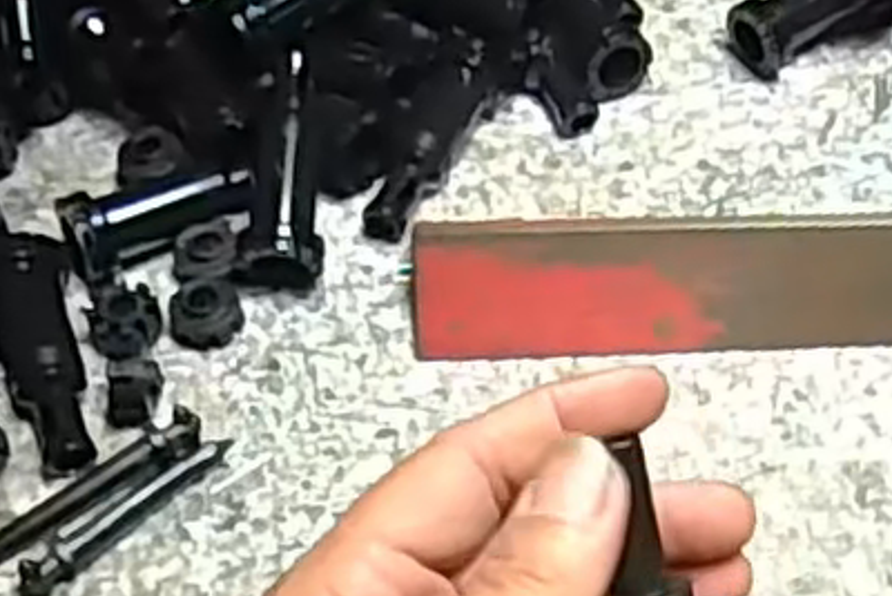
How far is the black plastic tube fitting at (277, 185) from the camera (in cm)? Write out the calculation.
Endpoints: (295, 48), (278, 291)
True size: about 6.9 cm
Apparent size = sqrt((295 - 278)^2 + (291 - 48)^2) = 244 px
Focal length: about 1380 px
Depth = focal length * true size / apparent size = 1380 * 6.9 / 244 = 39.0 cm
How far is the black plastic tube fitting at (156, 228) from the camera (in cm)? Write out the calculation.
Endpoints: (66, 244), (252, 184)
True size: about 5.5 cm
Apparent size = sqrt((252 - 66)^2 + (244 - 184)^2) = 195 px
Depth = focal length * true size / apparent size = 1380 * 5.5 / 195 = 38.9 cm
